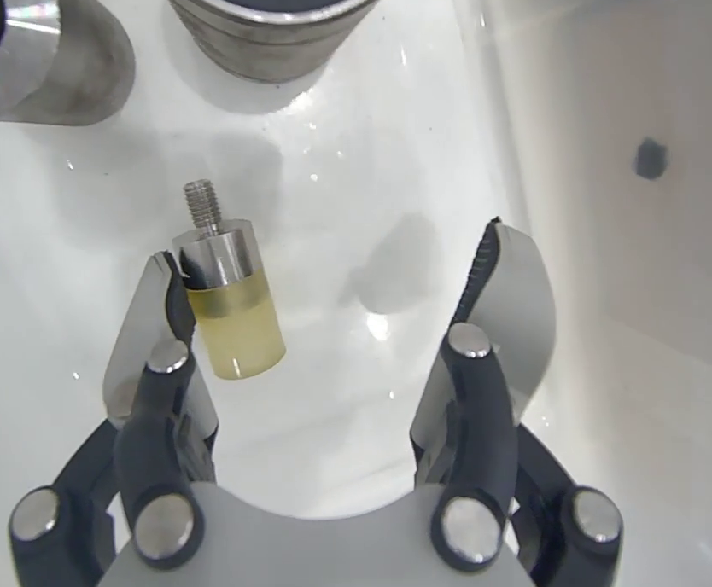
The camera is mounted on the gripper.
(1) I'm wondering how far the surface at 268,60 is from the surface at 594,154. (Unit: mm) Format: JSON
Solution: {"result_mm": 96}
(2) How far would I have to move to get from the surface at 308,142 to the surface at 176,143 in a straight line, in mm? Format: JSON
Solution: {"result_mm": 41}
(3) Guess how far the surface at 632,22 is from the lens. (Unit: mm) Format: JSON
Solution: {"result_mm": 87}
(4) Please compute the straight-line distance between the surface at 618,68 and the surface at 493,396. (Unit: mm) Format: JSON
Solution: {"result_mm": 87}
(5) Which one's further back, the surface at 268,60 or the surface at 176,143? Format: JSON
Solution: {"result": "surface at 176,143"}
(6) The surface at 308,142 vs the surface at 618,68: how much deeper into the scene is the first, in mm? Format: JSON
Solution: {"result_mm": 31}
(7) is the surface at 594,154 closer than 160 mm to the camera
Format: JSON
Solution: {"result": true}
